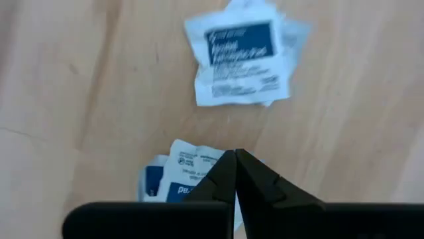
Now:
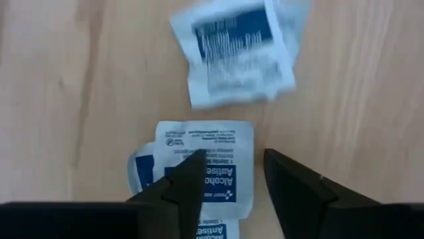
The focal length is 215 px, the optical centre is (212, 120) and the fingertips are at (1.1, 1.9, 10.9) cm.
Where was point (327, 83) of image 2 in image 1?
[316, 96]
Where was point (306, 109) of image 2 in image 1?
[296, 117]
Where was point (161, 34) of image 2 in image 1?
[174, 33]
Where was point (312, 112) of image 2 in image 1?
[300, 120]
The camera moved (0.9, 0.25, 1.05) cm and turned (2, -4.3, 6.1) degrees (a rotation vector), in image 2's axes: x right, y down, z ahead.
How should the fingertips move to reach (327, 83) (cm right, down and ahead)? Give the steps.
In image 1: (316, 96)
Lens distortion: small
Corrected for the turn = (316, 96) rotated by (-2, 4.3, -6.1) degrees = (333, 91)
Shift in y = 91 - 83 = 8 px, too small to triangulate
Estimated depth: about 10.3 cm
Right of the camera = (x - centre x) * depth / focal length = (327 - 212) * 10.3 / 215 = 5.5 cm
Down from the camera = (y - centre y) * depth / focal length = (83 - 120) * 10.3 / 215 = -1.8 cm
Offset = (right, down, depth) - fingertips = (5.5, -1.8, 10.3) - (1.1, 1.9, 10.9) = (4.4, -3.7, -0.6) cm
Would closing now pinch that exact spot? no
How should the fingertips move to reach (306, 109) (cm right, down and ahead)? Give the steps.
In image 1: (296, 117)
Lens distortion: small
Corrected for the turn = (296, 117) rotated by (-2, 4.3, -6.1) degrees = (315, 114)
Shift in x = 315 - 306 = 9 px, too small to triangulate
Estimated depth: about 10.4 cm
Right of the camera = (x - centre x) * depth / focal length = (306 - 212) * 10.4 / 215 = 4.5 cm
Down from the camera = (y - centre y) * depth / focal length = (109 - 120) * 10.4 / 215 = -0.5 cm
Offset = (right, down, depth) - fingertips = (4.5, -0.5, 10.4) - (1.1, 1.9, 10.9) = (3.4, -2.4, -0.5) cm
Would closing now pinch that exact spot? no
